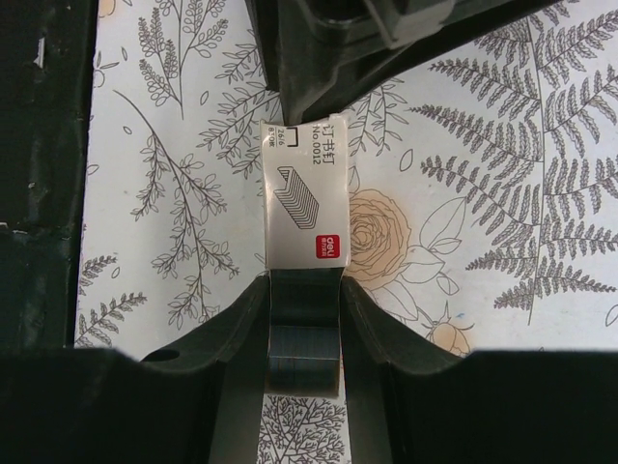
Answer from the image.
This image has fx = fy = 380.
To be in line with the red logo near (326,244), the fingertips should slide 0.8 centimetres right.
